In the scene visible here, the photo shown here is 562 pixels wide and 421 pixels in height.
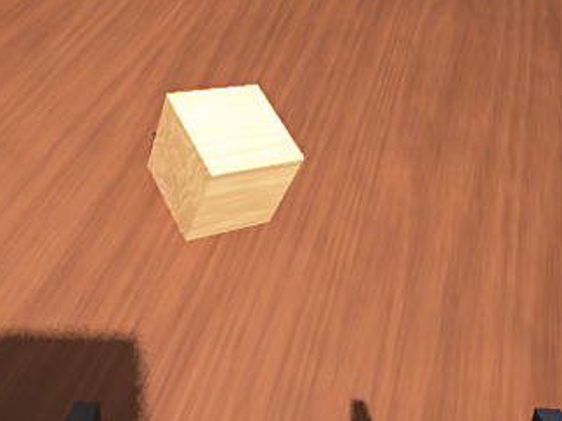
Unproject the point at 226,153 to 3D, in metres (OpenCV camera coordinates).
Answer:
(-0.024, -0.024, 0.274)

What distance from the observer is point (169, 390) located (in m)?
0.247

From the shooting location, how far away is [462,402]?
0.969 ft

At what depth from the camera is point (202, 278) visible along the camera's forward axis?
11.31 inches

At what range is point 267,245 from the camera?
0.314 m

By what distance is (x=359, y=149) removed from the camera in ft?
1.266

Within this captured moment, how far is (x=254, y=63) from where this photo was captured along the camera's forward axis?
0.402 meters

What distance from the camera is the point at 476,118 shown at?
17.81 inches

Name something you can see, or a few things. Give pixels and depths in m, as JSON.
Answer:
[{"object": "block", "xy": [221, 160], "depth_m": 0.270}]

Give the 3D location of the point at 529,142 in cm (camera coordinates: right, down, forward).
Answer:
(17.6, -4.7, 45.7)

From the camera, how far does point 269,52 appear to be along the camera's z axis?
415mm
